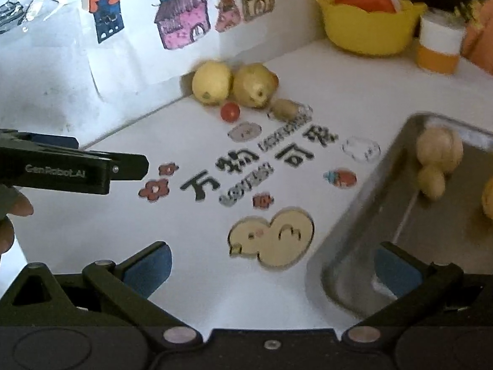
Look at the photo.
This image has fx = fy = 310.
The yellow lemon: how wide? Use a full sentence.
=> The true width of the yellow lemon is 5cm.
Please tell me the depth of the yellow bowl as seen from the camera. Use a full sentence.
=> The distance from the camera to the yellow bowl is 47cm.
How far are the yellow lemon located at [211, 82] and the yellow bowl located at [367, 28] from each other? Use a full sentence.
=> The yellow bowl lies at a distance from the yellow lemon of about 28cm.
